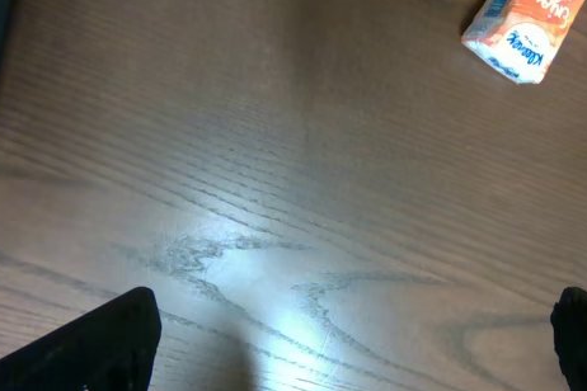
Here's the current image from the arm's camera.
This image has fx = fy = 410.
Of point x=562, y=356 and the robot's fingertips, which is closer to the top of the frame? The robot's fingertips
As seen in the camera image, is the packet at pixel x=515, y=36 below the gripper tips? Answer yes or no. No
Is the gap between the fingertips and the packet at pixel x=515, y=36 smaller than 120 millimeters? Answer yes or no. No
